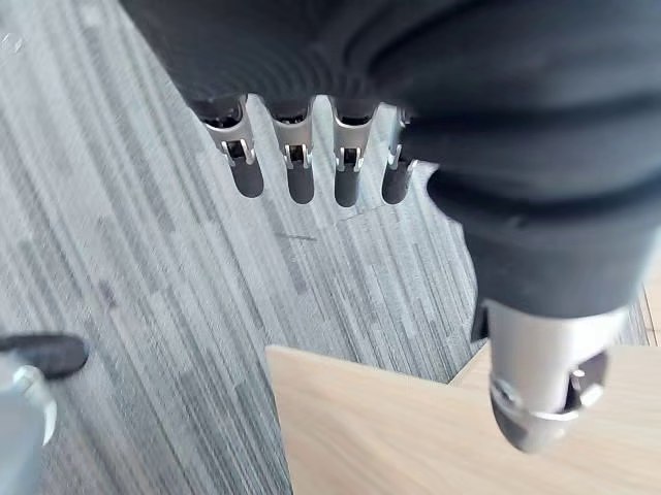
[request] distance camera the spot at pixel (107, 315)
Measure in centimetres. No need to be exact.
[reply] 51
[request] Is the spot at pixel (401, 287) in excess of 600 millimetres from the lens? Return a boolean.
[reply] True
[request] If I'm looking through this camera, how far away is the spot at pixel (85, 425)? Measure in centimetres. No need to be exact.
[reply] 47
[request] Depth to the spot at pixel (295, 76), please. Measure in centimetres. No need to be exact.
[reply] 7
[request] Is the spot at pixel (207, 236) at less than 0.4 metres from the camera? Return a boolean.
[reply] False
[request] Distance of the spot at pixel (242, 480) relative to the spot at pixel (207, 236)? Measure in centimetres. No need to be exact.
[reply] 47
